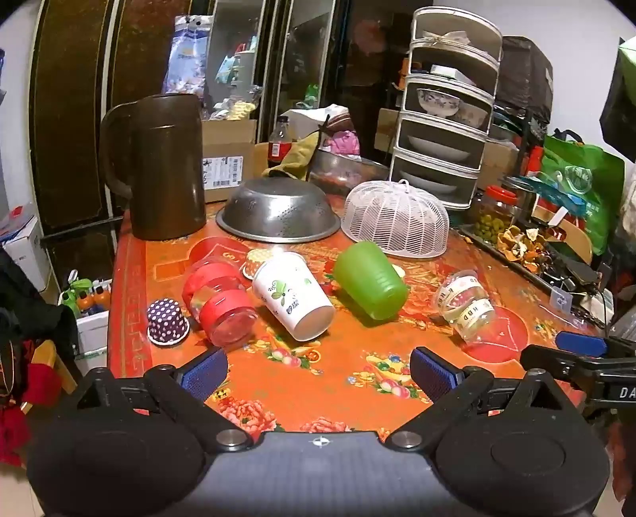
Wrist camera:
How far does the surface at (446,345) lie from the point of view of this shot? In meters, please.
Answer: 0.338
Measure the straight-line distance from the surface at (559,166) to the surface at (121,368). In meters, please.
Answer: 1.323
The surface at (446,345) and the surface at (404,440): distance? In meters, please.
Answer: 0.315
How do the surface at (315,102) and the surface at (559,166) compare, which is closer to the camera?
Answer: surface at (559,166)
